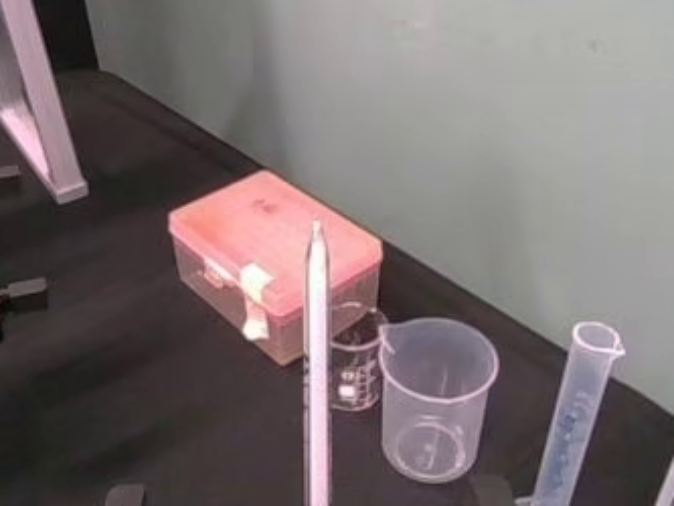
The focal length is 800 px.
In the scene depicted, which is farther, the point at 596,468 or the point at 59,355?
the point at 59,355

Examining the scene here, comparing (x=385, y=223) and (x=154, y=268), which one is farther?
(x=385, y=223)

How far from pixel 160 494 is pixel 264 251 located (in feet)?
0.506

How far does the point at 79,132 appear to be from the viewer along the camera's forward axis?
72.0 cm

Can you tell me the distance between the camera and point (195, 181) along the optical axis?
646 millimetres

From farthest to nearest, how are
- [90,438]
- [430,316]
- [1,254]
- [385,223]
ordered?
[385,223] > [1,254] > [430,316] > [90,438]

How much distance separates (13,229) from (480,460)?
38.7 centimetres

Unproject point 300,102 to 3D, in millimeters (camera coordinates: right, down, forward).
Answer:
(-50, -204, 1070)

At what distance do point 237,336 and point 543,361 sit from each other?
0.185 meters

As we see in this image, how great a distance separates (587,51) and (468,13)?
0.133 m

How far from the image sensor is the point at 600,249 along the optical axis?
790 millimetres

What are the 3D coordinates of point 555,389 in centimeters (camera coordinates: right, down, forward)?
(12.4, 7.8, 47.0)

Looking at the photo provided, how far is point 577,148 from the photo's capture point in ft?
2.486

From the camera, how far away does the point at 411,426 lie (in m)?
0.393

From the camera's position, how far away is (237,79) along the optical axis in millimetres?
1166

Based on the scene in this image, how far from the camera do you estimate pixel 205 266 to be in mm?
498

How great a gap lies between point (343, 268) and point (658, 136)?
0.358m

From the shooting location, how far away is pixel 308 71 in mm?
1025

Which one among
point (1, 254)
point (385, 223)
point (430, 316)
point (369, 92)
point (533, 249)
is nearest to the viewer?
point (430, 316)

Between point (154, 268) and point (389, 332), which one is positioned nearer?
point (389, 332)

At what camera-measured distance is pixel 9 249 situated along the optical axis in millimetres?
575

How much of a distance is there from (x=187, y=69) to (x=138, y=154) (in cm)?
63.7

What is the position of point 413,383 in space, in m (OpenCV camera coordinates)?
(0.040, 0.069, 0.434)
